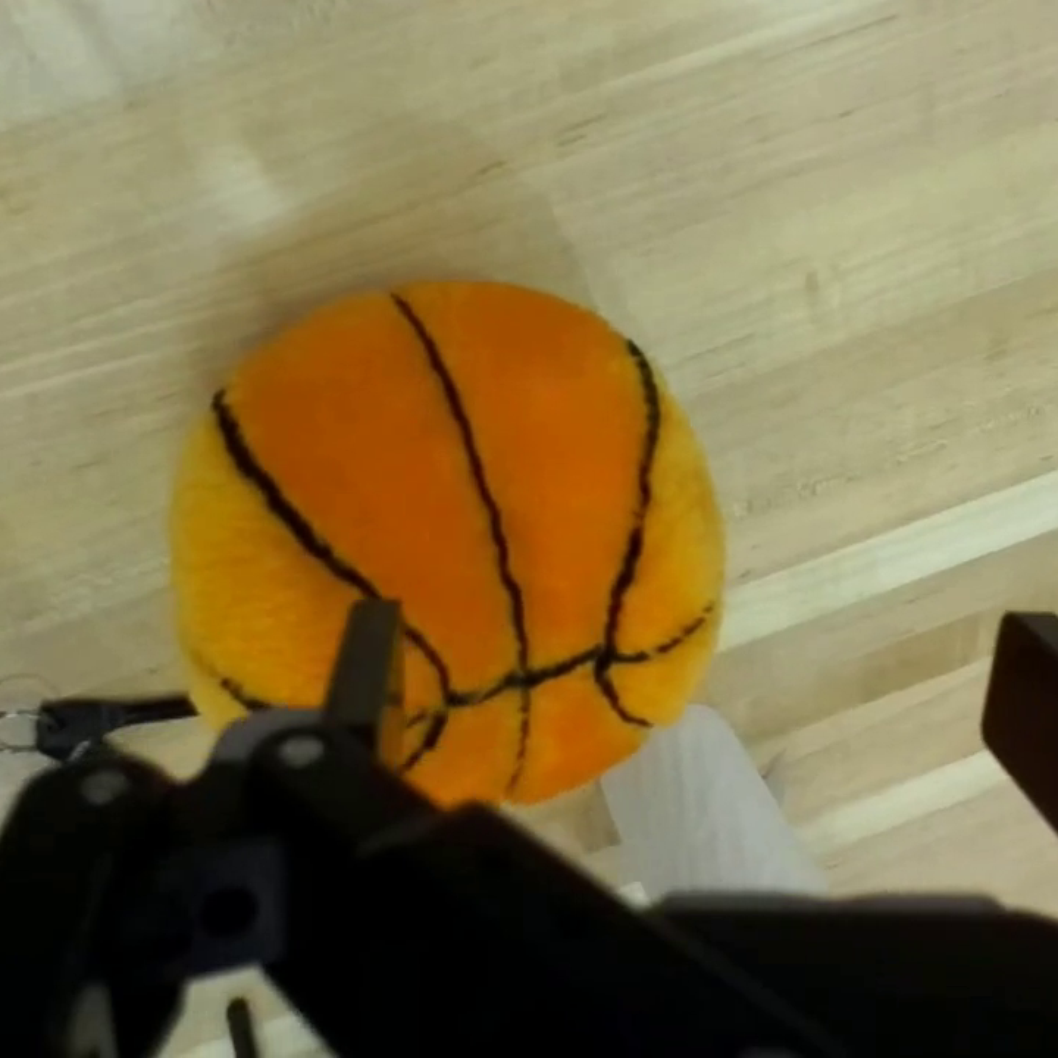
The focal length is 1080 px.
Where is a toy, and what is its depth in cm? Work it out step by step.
Pixel: (444, 465)
Endpoints: (174, 542), (722, 542)
Size in pixels = 722 − 174 = 548 px
Real size ≈ 12.4 cm
Depth = focal length × real size / size in pixels = 1080 × 12.4 / 548 = 24.4 cm
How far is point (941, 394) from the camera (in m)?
0.348
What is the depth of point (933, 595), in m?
0.394
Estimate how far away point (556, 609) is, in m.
0.227
